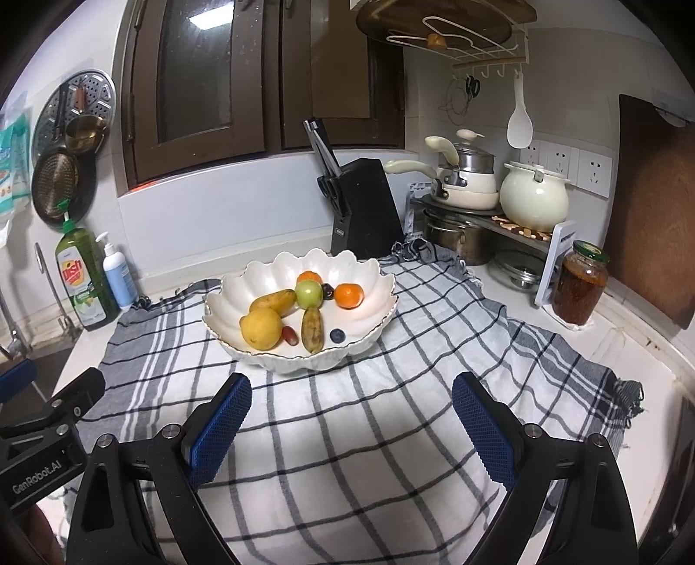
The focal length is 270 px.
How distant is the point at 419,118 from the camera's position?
604 millimetres

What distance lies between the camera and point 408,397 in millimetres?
296

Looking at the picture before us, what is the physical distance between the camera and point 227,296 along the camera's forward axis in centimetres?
40.8

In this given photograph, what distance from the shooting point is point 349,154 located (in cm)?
59.7

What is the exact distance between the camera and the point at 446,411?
0.897ft

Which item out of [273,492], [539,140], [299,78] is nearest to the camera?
[273,492]

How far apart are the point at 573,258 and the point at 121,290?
923mm

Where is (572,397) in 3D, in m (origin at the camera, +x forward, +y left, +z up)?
(0.248, -0.294, -0.131)

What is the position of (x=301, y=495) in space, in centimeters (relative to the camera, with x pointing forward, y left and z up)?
(19.6, 4.6, -18.1)

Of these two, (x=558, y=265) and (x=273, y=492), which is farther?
(x=558, y=265)

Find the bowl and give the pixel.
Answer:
(300, 313)

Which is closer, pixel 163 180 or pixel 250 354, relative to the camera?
pixel 250 354

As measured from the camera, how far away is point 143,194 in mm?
426

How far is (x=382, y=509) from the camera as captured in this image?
7.21 inches

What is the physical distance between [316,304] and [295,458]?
9.59 inches

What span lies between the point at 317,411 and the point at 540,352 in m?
0.33

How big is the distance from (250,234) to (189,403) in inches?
16.68

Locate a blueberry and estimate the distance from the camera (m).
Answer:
(338,335), 0.368 m

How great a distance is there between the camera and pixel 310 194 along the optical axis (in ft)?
1.98
